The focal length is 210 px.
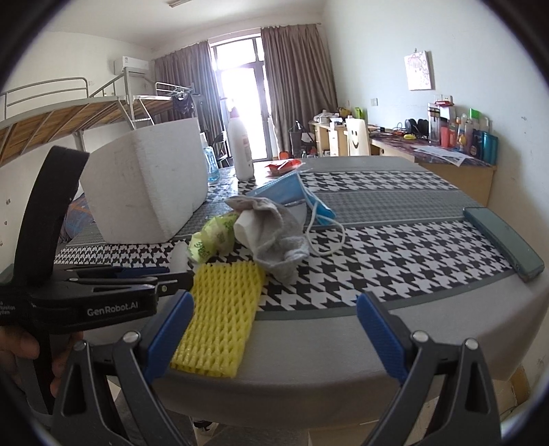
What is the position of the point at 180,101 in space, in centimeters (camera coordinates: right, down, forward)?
(-135.9, -190.6, 236.4)

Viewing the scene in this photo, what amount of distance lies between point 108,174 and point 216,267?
214mm

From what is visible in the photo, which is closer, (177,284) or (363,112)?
(177,284)

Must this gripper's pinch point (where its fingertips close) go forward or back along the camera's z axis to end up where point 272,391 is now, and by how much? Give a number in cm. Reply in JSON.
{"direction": "back", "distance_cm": 2.6}

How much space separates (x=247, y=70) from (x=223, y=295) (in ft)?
13.846

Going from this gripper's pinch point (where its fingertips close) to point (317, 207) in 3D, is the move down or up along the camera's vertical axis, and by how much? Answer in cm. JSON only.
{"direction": "up", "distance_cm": 6.7}

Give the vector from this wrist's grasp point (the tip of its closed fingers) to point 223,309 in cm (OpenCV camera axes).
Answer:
(-4.0, 2.1, 2.0)

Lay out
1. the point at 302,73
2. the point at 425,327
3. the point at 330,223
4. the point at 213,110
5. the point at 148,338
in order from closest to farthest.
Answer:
the point at 148,338 < the point at 425,327 < the point at 330,223 < the point at 302,73 < the point at 213,110

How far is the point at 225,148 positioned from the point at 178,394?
3.670 m

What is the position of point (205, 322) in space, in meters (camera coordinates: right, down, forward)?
(-0.051, 0.064, 0.138)

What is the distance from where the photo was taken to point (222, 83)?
122.74 inches

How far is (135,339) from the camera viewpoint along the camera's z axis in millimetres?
61

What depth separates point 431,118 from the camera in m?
0.794

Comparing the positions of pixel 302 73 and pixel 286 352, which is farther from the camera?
pixel 302 73

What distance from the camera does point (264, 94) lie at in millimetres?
3254

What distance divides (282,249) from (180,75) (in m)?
4.384

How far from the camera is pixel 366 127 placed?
91.5 centimetres

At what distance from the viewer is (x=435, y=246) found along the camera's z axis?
189 millimetres

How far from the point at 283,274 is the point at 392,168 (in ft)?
1.453

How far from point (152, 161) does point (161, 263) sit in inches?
5.05

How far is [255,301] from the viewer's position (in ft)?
0.501

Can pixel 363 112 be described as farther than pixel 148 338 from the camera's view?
Yes

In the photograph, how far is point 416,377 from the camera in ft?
0.141

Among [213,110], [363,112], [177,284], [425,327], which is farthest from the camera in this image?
[213,110]

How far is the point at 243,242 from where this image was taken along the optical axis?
0.198 m

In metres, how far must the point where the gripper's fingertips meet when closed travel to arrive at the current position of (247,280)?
0.050

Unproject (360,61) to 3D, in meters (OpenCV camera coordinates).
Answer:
(1.012, -2.040, 1.713)
